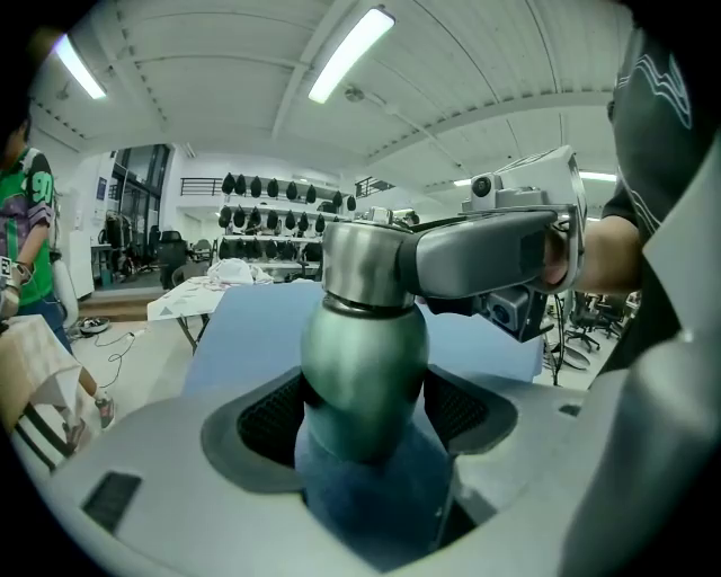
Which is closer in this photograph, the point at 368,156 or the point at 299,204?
the point at 299,204

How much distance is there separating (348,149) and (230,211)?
2384 millimetres

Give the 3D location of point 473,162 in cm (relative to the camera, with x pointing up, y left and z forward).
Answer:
(236.3, -211.8, 249.1)

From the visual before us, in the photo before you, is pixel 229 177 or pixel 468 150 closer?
pixel 229 177

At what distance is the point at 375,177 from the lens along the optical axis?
3371 mm

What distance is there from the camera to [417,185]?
153.81 inches

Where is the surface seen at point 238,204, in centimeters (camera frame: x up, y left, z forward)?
(100.9, 154.4, 170.7)

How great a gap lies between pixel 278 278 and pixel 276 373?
2.624 meters

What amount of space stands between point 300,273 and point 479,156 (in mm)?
3673

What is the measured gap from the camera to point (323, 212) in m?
2.418

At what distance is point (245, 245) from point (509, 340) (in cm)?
248.5

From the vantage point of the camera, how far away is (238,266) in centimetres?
94.7

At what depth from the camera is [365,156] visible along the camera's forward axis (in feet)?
9.659

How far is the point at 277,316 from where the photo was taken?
0.966 ft

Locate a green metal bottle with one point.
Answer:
(364,362)

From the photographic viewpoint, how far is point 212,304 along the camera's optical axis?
26.58 inches

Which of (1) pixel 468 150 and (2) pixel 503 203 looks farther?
(1) pixel 468 150

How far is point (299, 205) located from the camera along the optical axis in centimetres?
223.1
